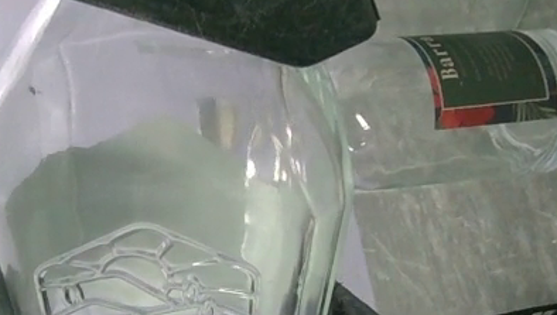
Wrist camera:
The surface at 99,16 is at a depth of 0.095 meters.
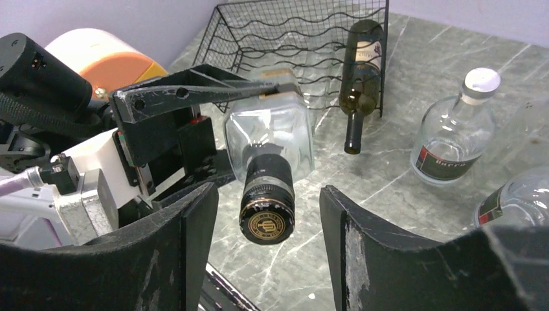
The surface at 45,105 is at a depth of 0.221 meters.
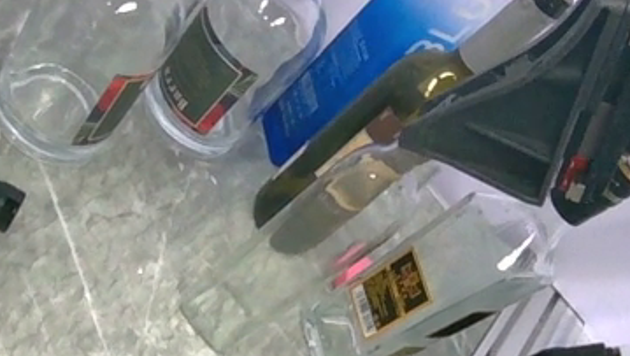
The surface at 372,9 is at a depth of 0.646 meters.
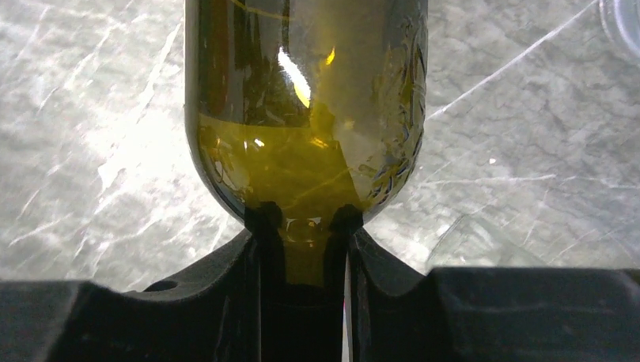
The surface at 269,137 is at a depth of 0.086 meters.
